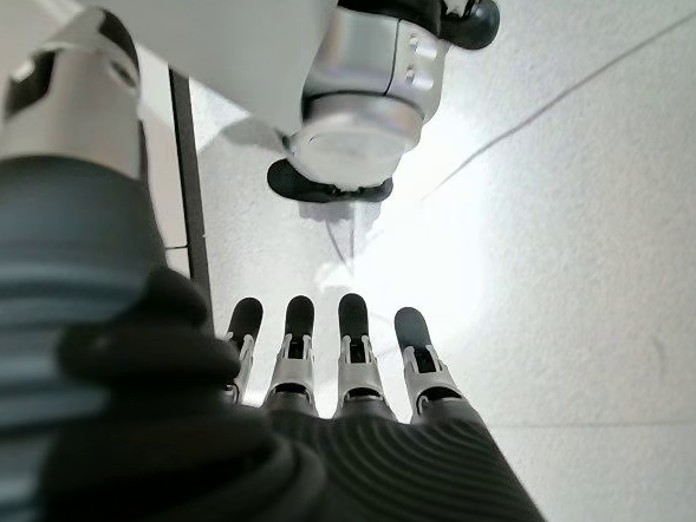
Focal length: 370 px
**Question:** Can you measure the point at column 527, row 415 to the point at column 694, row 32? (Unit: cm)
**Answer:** about 54.0 cm

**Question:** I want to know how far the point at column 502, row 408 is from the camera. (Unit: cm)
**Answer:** about 55.6 cm

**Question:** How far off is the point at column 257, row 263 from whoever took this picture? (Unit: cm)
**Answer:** about 55.9 cm

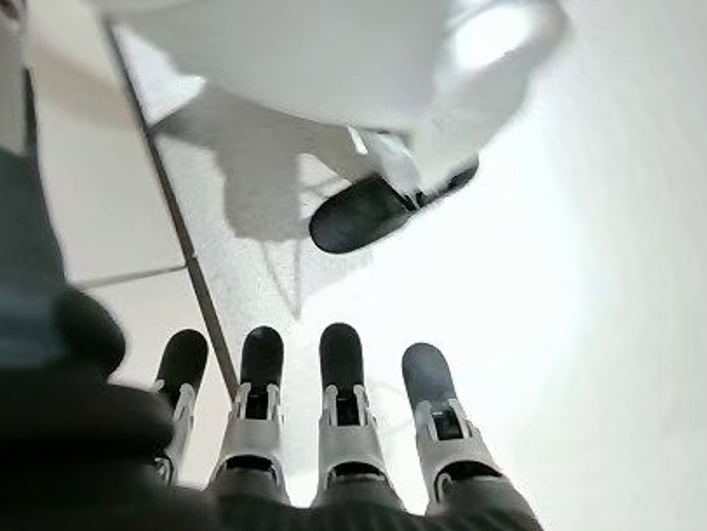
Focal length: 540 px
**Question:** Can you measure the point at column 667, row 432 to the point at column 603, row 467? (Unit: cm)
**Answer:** about 6.8 cm

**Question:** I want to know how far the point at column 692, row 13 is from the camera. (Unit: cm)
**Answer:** about 56.9 cm

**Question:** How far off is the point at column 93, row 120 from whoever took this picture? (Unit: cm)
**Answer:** about 44.3 cm

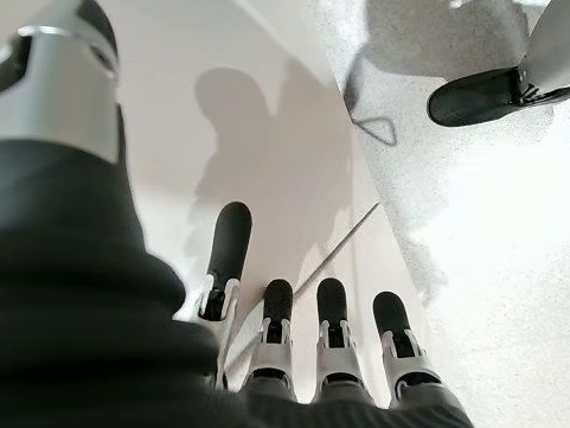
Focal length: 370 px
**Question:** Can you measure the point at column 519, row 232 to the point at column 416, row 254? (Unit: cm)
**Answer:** about 14.4 cm

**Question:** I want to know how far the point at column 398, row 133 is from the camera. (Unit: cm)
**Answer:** about 57.3 cm

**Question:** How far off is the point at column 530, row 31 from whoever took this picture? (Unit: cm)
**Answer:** about 50.2 cm

